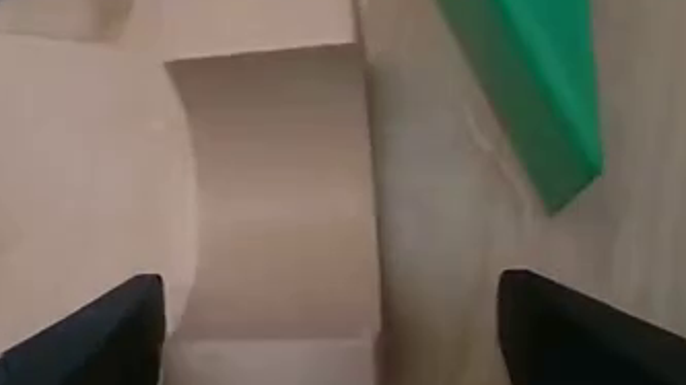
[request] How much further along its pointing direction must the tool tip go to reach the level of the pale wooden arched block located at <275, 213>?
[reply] 0.6 centimeters.
